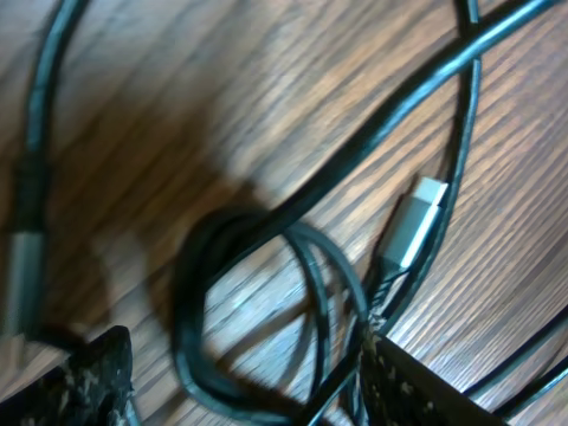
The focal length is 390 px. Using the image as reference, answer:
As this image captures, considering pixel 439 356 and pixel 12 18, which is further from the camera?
pixel 439 356

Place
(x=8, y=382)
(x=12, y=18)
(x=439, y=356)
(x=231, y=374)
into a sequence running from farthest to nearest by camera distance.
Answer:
(x=439, y=356) > (x=231, y=374) > (x=8, y=382) > (x=12, y=18)

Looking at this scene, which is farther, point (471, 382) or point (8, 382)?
point (471, 382)

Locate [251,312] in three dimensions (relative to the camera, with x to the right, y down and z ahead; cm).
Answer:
(-1.0, 3.1, 11.8)

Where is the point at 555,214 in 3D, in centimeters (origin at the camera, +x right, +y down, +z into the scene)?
(10.4, 0.1, 15.6)

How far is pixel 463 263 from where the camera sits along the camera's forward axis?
0.146 m

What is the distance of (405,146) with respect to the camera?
0.121 metres

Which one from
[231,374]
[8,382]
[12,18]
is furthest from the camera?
[231,374]

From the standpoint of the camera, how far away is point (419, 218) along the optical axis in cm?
12.3

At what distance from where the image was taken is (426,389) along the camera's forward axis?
66 mm

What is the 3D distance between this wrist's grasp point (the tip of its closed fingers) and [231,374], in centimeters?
3.4

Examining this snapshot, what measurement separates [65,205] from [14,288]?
24mm

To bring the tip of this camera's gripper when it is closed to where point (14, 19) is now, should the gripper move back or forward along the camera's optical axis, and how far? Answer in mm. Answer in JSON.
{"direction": "back", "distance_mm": 19}

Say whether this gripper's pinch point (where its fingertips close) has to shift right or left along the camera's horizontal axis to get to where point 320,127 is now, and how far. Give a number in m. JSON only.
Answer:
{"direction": "right", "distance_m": 0.019}

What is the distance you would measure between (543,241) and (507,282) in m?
0.021

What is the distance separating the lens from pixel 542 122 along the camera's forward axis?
13.9 centimetres

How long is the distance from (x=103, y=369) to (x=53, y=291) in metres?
0.032

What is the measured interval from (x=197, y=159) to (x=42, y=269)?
4.8 centimetres

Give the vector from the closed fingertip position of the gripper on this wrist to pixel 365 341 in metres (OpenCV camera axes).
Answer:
(0.029, -0.003, 0.001)

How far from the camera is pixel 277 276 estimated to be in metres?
0.118

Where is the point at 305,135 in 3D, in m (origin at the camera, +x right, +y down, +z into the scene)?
(0.006, -0.022, 0.108)

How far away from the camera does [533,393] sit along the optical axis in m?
0.186

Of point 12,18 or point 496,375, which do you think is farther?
point 496,375

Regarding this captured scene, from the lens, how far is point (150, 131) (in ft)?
0.302

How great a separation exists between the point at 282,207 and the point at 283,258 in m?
0.018

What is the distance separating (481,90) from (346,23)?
5.2 cm

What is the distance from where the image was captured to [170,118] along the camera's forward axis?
93 mm
